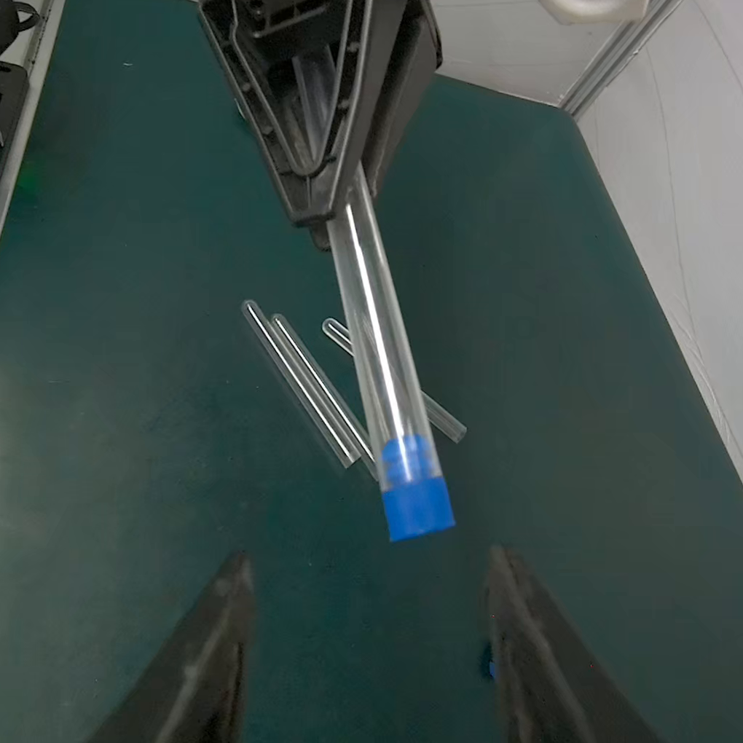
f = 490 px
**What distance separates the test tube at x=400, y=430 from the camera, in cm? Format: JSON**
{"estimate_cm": 12.0}

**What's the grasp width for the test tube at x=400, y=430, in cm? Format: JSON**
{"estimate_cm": 1.4}

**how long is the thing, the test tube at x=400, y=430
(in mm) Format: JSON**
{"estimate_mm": 92}

